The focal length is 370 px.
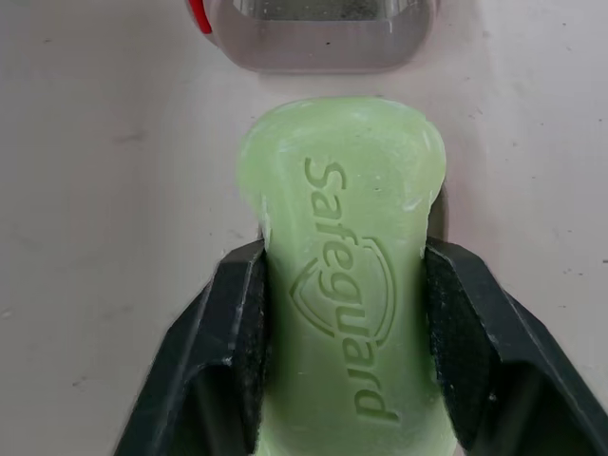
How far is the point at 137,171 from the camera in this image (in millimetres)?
123

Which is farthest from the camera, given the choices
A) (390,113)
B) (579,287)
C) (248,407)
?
(579,287)

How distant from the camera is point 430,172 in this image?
0.286 ft

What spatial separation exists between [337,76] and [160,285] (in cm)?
9.3

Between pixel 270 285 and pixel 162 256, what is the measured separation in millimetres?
48

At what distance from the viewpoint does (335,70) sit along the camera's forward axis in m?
0.132

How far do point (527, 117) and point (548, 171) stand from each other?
0.021 meters

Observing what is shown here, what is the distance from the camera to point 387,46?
134mm

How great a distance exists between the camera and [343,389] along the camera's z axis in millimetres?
78

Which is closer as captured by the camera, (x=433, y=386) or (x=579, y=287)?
(x=433, y=386)

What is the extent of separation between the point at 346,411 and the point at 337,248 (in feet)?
0.113

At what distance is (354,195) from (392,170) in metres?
0.010

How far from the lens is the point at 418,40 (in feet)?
0.440

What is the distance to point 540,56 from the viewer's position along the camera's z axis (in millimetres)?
135

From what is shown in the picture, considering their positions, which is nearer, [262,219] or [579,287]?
[262,219]

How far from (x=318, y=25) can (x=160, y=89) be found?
6.1 cm

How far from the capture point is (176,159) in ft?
0.407

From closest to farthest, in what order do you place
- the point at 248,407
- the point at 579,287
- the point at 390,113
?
the point at 248,407, the point at 390,113, the point at 579,287

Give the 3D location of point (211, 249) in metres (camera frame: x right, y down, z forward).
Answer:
(-0.030, 0.007, 0.116)

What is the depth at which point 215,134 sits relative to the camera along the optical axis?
0.126m

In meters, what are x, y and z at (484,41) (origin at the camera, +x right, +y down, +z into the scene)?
(0.066, -0.069, 0.136)

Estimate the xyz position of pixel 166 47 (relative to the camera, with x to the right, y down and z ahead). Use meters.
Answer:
(-0.050, -0.064, 0.131)

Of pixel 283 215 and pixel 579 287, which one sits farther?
pixel 579 287
